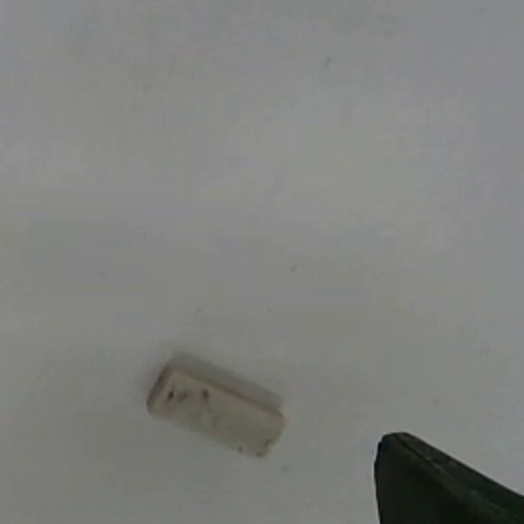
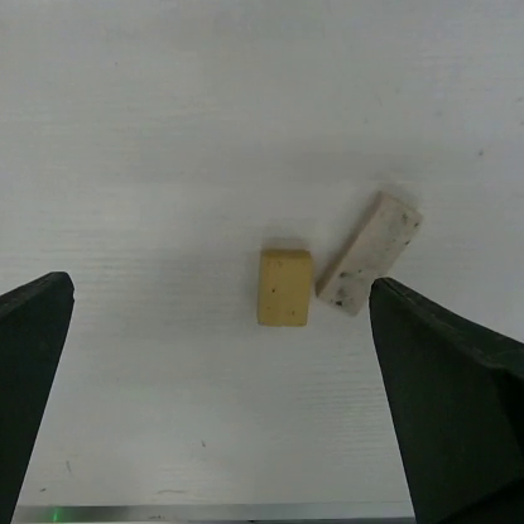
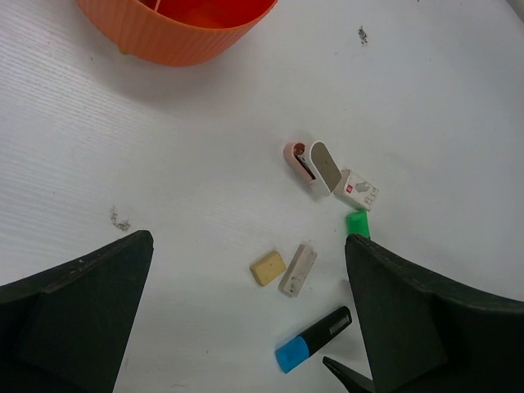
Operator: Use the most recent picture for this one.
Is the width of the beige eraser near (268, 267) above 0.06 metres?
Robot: No.
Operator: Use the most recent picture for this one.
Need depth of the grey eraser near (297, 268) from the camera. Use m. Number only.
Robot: 0.339
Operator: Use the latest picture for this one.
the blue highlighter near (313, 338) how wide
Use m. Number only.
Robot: 0.027
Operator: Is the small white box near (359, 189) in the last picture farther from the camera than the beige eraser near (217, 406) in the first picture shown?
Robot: Yes.
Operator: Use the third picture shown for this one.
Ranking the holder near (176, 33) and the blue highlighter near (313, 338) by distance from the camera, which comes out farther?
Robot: blue highlighter
